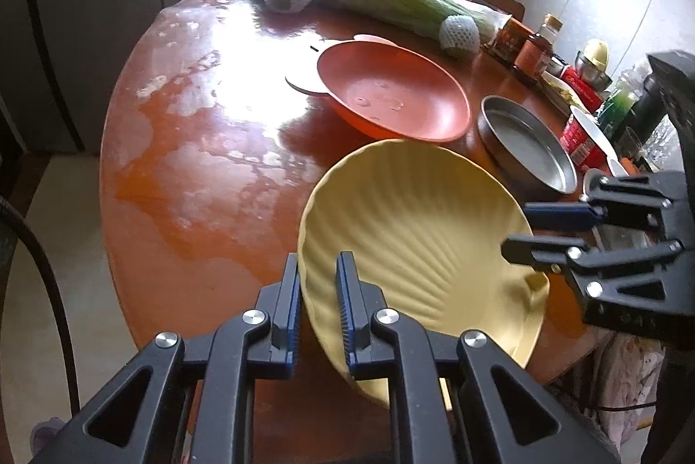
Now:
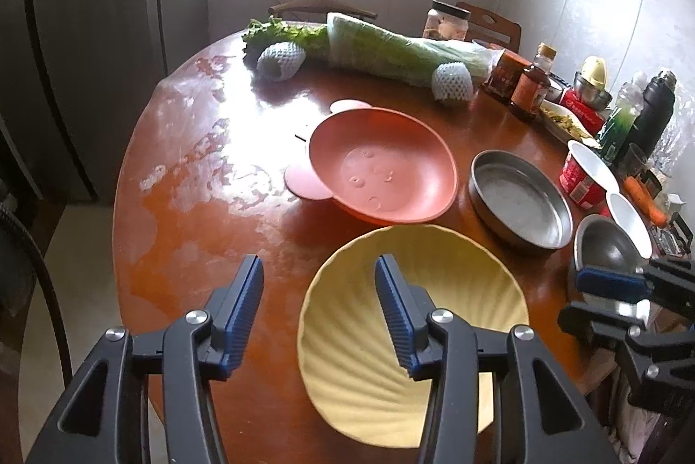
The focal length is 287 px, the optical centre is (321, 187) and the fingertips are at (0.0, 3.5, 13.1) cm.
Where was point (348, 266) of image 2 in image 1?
[357, 172]
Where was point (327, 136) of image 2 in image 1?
[336, 59]
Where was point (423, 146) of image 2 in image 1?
[434, 81]
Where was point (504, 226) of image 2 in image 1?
[516, 161]
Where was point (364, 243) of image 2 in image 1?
[374, 151]
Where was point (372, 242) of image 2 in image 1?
[383, 152]
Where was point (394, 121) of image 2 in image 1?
[404, 57]
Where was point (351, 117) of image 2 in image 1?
[361, 47]
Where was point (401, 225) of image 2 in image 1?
[412, 141]
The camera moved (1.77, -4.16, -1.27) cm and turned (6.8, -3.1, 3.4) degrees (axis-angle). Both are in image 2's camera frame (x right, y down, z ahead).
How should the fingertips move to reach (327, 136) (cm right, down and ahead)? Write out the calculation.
In image 1: (336, 59)
Lens distortion: too large to triangulate
Depth: about 25.9 cm
Right of the camera = (x - centre x) * depth / focal length = (327 - 321) * 25.9 / 287 = 0.5 cm
Down from the camera = (y - centre y) * depth / focal length = (136 - 187) * 25.9 / 287 = -4.6 cm
Offset = (right, down, depth) - fingertips = (0.5, -4.6, 25.9) - (0.0, 3.5, 13.1) = (0.5, -8.1, 12.8) cm
Between the fingers? no
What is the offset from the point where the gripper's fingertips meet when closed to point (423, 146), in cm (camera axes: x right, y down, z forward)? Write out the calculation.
In image 1: (434, 81)
Lens distortion: too large to triangulate
Depth: about 27.9 cm
Right of the camera: about 10.4 cm
Down from the camera: about -4.2 cm
Offset = (right, down, depth) - fingertips = (10.4, -4.2, 27.9) - (0.0, 3.5, 13.1) = (10.4, -7.7, 14.8) cm
Between the fingers? no
